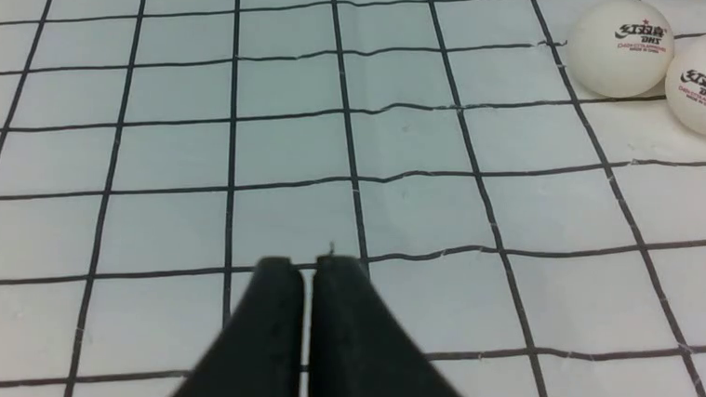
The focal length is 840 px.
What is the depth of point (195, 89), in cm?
35.9
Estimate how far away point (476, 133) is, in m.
0.33
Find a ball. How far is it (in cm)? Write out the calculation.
Position in the image: (621, 36)
Edges: (574, 26), (665, 69)
Span in pixels = √((665 - 574)² + (69 - 26)²) = 101 px
True span ≈ 3.8 cm
Depth = focal length × true span / span in pixels = 840 × 3.8 / 101 = 31.6 cm
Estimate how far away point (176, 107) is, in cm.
35.0
